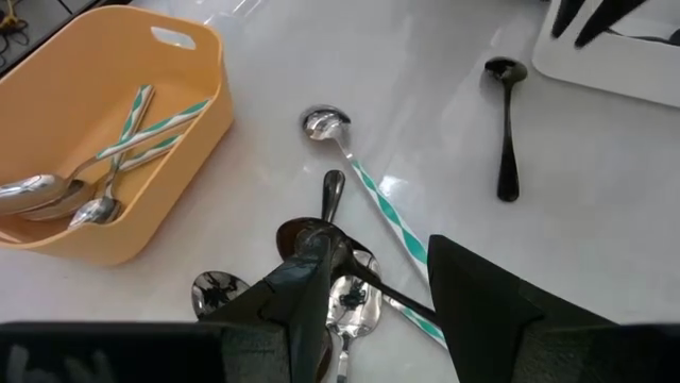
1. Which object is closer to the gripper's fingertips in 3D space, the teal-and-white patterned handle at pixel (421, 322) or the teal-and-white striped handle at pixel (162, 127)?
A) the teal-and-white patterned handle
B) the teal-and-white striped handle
A)
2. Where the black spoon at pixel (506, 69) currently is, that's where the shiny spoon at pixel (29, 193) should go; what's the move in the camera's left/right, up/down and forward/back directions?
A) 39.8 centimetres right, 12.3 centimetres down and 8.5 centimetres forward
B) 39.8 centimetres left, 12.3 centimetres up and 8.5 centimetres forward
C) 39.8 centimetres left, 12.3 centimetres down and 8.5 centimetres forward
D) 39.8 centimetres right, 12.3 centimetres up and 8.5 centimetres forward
D)
